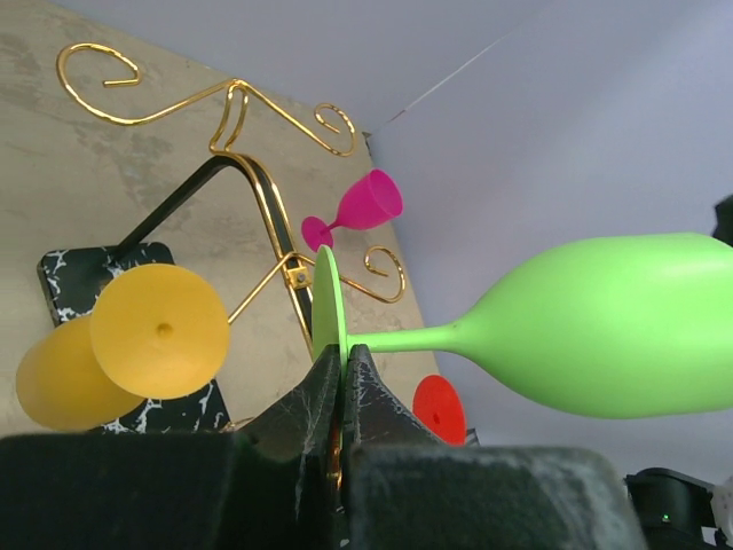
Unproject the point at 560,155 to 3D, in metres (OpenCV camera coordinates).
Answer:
(0.356, -0.234, 0.837)

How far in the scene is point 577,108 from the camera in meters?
0.819

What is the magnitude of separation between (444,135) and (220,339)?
2.796 feet

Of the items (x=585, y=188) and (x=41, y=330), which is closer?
(x=41, y=330)

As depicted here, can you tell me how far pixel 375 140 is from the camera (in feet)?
3.668

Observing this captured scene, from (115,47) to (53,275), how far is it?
0.375 m

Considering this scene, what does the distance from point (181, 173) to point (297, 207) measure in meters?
0.214

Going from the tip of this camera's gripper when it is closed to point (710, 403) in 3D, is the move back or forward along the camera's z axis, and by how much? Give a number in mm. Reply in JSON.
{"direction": "forward", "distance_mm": 19}

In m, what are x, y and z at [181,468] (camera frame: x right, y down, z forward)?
(-0.014, 0.013, 0.031)

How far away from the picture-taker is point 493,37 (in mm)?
907

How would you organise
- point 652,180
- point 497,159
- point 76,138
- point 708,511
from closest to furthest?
point 708,511
point 76,138
point 652,180
point 497,159

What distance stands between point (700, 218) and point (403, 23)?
602 millimetres

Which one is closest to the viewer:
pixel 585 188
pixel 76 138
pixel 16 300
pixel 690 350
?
pixel 690 350

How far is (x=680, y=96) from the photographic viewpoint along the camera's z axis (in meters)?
0.720

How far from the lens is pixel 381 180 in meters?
0.732

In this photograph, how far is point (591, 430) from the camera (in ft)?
2.630

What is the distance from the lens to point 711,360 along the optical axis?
15.9cm

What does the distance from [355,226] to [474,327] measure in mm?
584

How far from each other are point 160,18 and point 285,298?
1.493 ft

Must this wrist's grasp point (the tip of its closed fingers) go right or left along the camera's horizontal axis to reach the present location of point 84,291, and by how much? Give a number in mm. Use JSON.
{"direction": "left", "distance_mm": 296}

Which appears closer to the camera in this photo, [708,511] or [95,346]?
[95,346]

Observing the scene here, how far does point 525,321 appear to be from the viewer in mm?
166

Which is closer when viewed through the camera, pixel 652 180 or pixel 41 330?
pixel 41 330

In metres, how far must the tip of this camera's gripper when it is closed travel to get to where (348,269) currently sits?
0.695

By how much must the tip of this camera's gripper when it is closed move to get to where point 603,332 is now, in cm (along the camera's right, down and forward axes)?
(9.1, -0.6, 1.0)

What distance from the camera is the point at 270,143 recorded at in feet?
2.639

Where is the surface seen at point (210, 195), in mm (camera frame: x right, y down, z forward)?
(-241, -124, 659)
